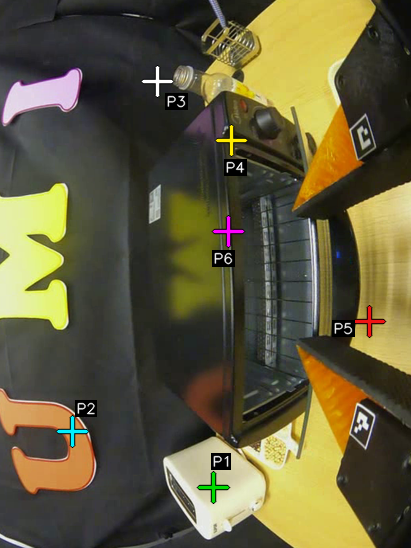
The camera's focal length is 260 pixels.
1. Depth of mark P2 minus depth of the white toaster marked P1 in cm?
Taking the white toaster marked P1 as the reference, mark P2 is farther away by 8.6 centimetres.
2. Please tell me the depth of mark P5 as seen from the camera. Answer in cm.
The image puts mark P5 at a depth of 23.7 centimetres.
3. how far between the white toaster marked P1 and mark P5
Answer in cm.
In the real scene, the white toaster marked P1 and mark P5 are separated by 39.7 centimetres, point to point.
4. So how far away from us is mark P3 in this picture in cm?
The range from the camera to mark P3 is 55.2 centimetres.
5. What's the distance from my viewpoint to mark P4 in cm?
Along the camera's viewing axis, mark P4 is 18.9 centimetres out.
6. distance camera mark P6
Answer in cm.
The camera sees mark P6 at a depth of 18.5 centimetres.
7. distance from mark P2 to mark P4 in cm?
In the real scene, mark P2 and mark P4 are separated by 64.5 centimetres, point to point.
